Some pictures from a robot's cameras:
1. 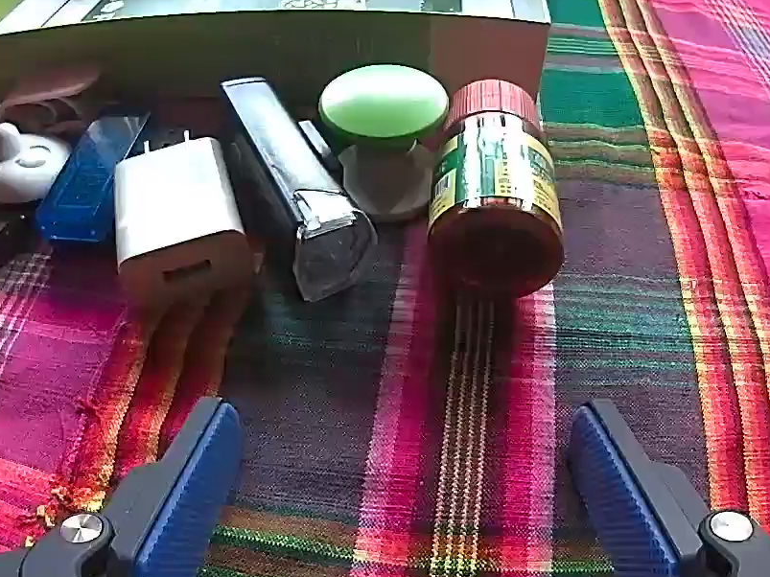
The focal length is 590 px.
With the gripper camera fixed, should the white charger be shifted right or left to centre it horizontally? right
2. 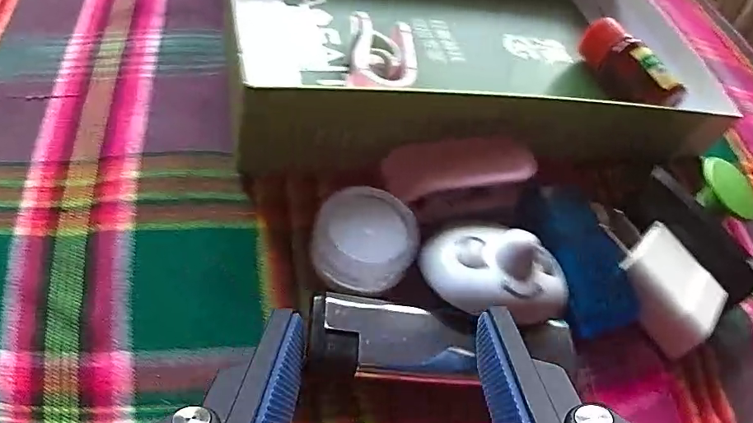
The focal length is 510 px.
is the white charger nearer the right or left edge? right
